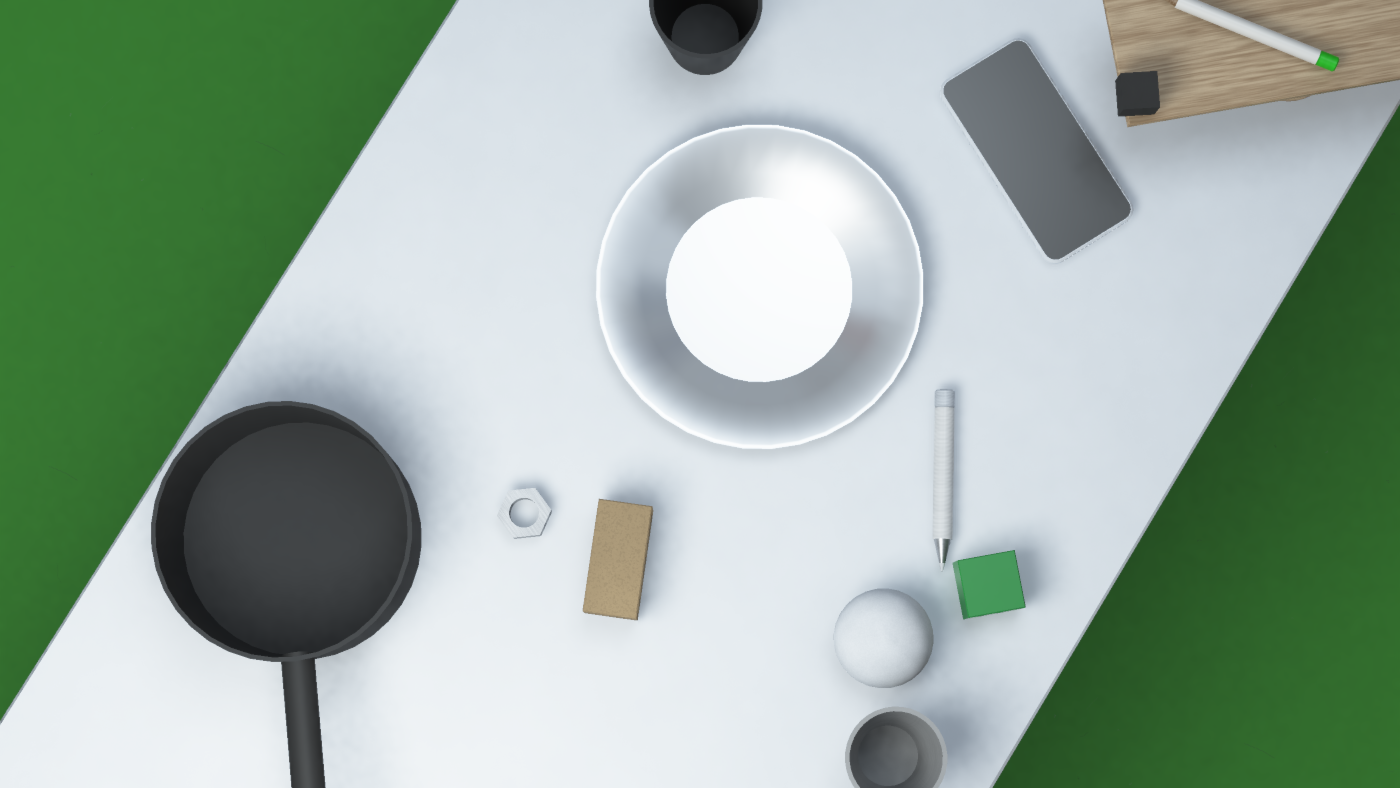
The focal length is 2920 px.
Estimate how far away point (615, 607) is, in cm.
193.8
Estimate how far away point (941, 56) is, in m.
2.03
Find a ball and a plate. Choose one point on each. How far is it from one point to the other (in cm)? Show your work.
Ball: at (883, 638), depth ≈ 191.9 cm
Plate: at (759, 286), depth ≈ 200.6 cm
Gap across the image ≈ 24.8 cm
Depth gap = 200.6 - 191.9 = 8.7 cm
Total distance = √(gap across the image² + depth gap²) = √(24.8² + 8.7²) = 26.3 cm
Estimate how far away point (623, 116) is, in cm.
202.2
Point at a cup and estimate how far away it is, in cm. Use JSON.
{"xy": [896, 751], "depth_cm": 197.3}
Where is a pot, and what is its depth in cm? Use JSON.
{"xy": [286, 547], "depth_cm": 198.7}
